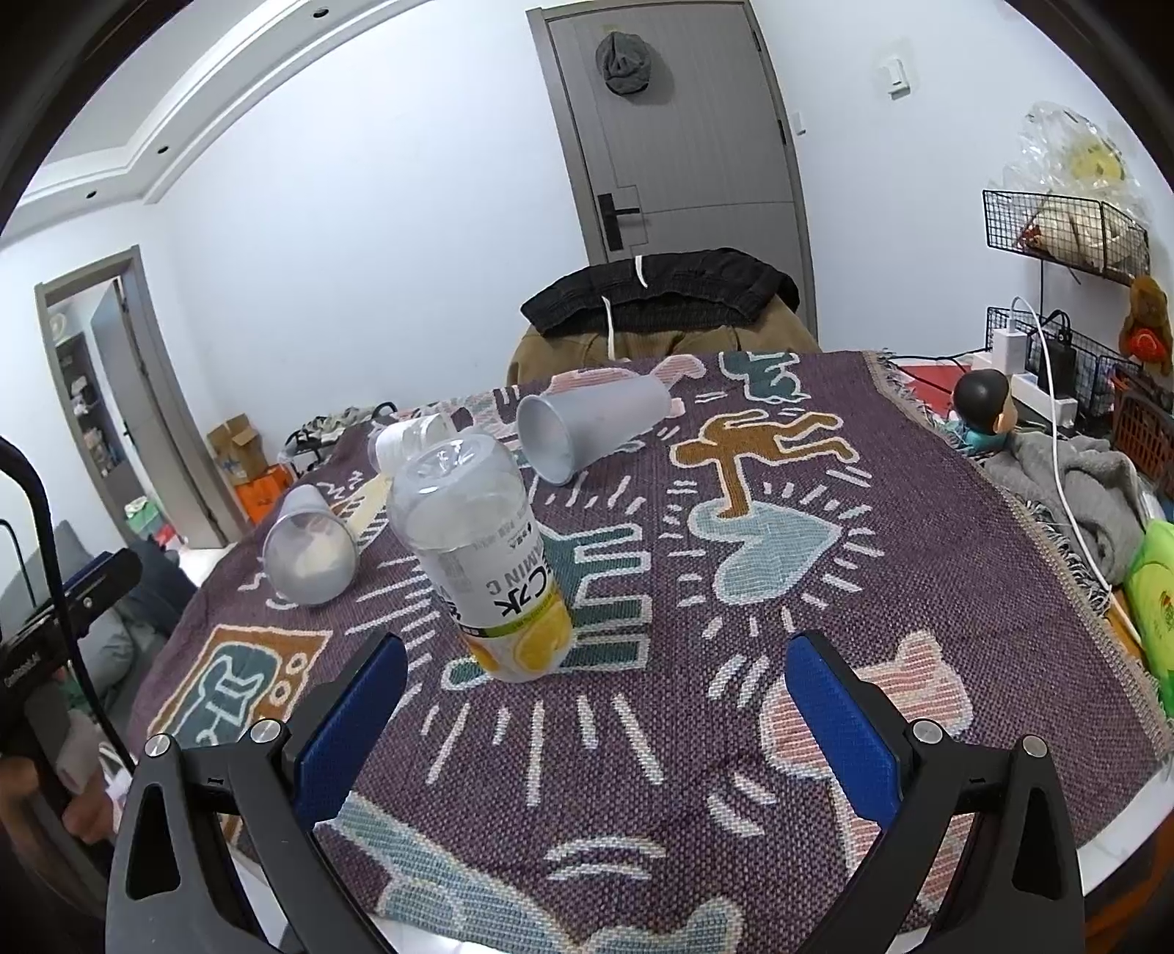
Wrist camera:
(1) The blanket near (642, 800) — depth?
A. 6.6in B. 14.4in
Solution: A
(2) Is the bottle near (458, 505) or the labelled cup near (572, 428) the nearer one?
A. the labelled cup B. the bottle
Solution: B
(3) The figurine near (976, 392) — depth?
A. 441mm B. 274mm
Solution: B
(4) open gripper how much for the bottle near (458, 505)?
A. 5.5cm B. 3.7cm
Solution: A
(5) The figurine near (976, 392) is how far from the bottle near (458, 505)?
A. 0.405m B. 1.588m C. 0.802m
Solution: A
